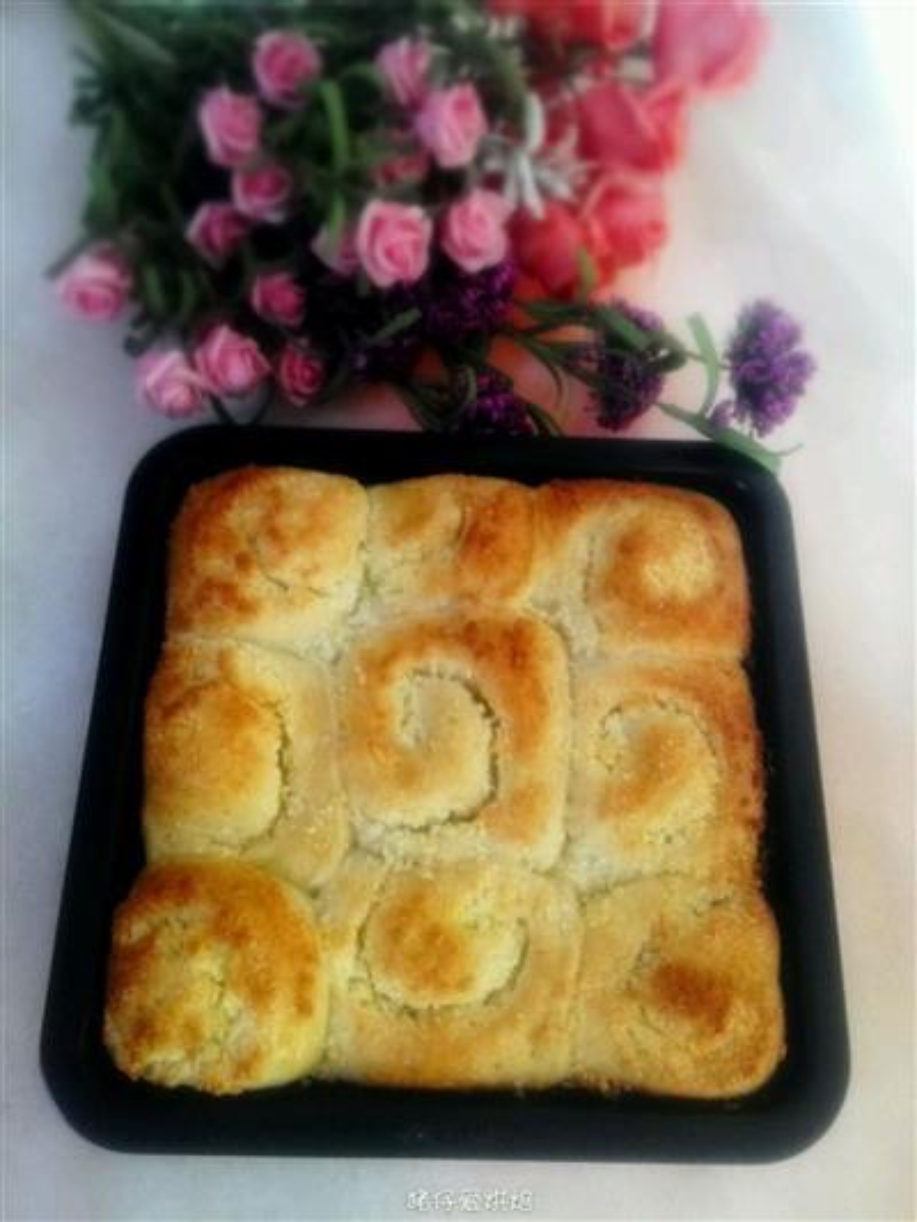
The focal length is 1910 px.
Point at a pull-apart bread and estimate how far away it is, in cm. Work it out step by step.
Location: (450, 794)
Edge pixels: (147, 799), (762, 789)
Span in pixels = √((762 - 147)² + (799 - 789)²) = 615 px
Actual span ≈ 18.5 cm
Depth = focal length · actual span / span in pixels = 1910 · 18.5 / 615 = 57.5 cm
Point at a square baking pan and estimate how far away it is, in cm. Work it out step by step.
Location: (482, 1108)
Edge pixels: (76, 819), (826, 881)
Span in pixels = √((826 - 76)² + (881 - 819)²) = 753 px
Actual span ≈ 22.4 cm
Depth = focal length · actual span / span in pixels = 1910 · 22.4 / 753 = 56.8 cm
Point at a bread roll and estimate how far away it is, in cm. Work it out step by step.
Location: (244, 760)
Edge pixels: (186, 640), (306, 886)
Span in pixels = √((306 - 186)² + (886 - 640)²) = 274 px
Actual span ≈ 8.3 cm
Depth = focal length · actual span / span in pixels = 1910 · 8.3 / 274 = 57.9 cm
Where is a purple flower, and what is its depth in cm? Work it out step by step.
Location: (766, 367)
Edge pixels: (759, 436), (771, 303)
Span in pixels = √((771 - 759)² + (436 - 303)²) = 134 px
Actual span ≈ 4.4 cm
Depth = focal length · actual span / span in pixels = 1910 · 4.4 / 134 = 62.7 cm
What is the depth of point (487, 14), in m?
0.49
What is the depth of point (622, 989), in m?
0.56
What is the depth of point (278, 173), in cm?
51.4
